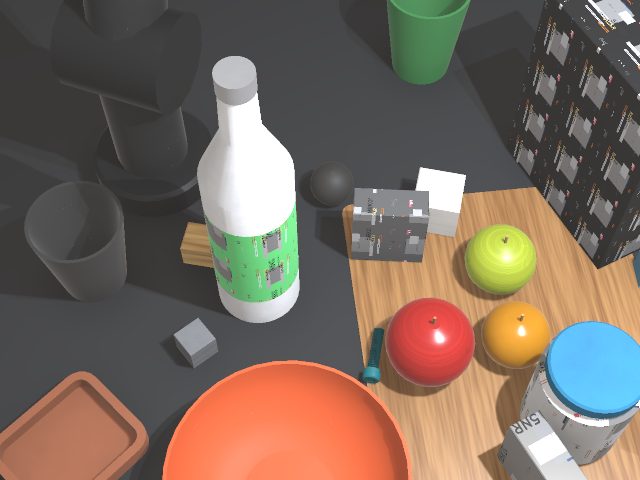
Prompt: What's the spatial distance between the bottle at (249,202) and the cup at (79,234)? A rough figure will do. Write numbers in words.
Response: Two hundred fifty-one millimetres

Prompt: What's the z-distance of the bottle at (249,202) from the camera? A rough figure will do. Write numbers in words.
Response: Seven hundred forty-four millimetres

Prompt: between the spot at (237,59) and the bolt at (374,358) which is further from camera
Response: The bolt at (374,358)

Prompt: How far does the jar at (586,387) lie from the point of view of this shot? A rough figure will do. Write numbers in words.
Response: Seven hundred forty-seven millimetres

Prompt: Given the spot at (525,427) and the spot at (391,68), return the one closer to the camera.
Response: The spot at (525,427)

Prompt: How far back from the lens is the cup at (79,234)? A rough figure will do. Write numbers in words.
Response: Nine hundred twenty-five millimetres

